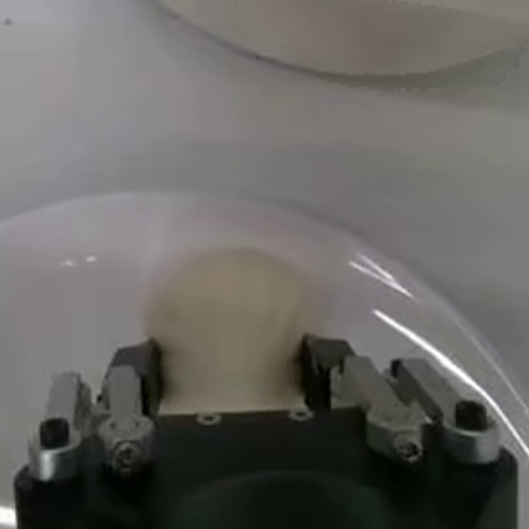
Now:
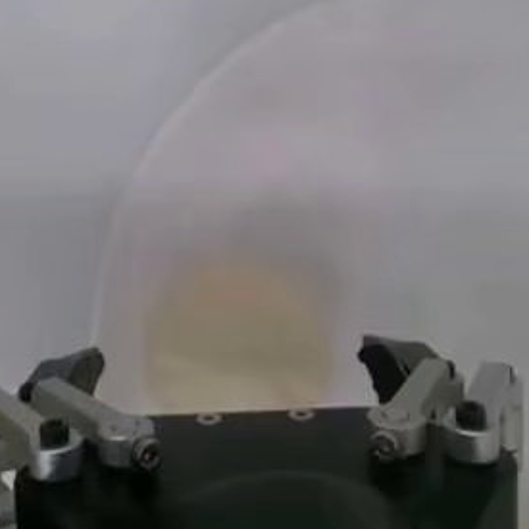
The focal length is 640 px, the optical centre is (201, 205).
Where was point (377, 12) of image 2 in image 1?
[108, 215]
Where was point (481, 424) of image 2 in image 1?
on the gripper
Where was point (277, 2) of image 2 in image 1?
[12, 184]
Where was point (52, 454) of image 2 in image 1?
on the gripper
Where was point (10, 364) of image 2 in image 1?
out of view
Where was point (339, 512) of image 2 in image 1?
on the gripper
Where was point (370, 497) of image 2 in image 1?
on the gripper
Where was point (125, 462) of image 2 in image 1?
on the gripper
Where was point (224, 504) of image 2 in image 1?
on the gripper
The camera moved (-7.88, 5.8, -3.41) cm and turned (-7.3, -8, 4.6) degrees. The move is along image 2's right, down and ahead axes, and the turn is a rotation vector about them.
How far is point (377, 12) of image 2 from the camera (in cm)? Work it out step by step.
Same point in image 1: (108, 215)
Lens distortion: small
With the camera's turn undone = (108, 215) rotated by (7.3, 8, -4.6) degrees = (196, 137)
Shift in x = 196 - 377 = -181 px
Pixels from centre = 196 - 201 = -5 px
Depth = (focal length * move right - pixels from centre * move ahead) / shift = (640 * (-7.88) - (-5) * (-3.41)) / (-181) = (-5043.2 - 17.05) / (-181) = -5060.25 / (-181) = 28.0 cm
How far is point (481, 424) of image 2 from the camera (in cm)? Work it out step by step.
Same point in image 1: it moves with the camera, so can't triangulate
Depth ≈ 14.9 cm
